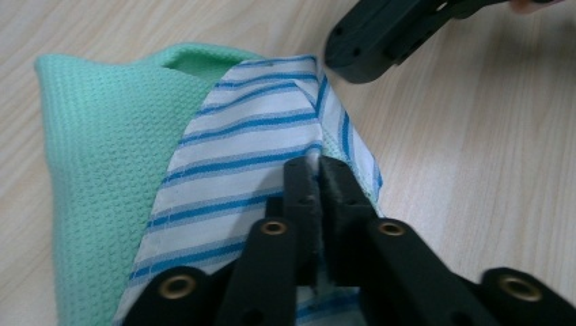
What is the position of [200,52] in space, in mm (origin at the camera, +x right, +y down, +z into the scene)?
(-44, -56, 147)

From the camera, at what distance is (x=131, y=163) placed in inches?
3.55

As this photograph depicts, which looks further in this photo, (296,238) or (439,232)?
(439,232)

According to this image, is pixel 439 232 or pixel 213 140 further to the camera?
pixel 439 232

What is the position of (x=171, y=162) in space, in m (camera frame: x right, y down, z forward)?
(-0.036, 0.000, 0.091)

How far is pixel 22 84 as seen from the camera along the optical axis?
0.15 m

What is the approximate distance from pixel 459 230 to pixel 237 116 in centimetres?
11.9

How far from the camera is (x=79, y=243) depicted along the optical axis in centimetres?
8.3

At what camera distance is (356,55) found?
0.11 m

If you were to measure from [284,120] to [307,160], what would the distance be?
0.02 metres

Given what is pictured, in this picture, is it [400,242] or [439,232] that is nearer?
[400,242]

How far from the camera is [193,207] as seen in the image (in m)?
0.09

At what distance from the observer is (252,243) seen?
0.210ft

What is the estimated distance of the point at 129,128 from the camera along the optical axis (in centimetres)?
9.4

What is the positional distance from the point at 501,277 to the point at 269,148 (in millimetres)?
67

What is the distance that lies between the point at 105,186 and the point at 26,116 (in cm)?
9.2

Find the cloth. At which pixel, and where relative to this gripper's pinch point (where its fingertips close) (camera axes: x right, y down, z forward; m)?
(232, 155), offset (-0.027, -0.010, -0.021)

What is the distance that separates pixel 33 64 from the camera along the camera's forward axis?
151 mm
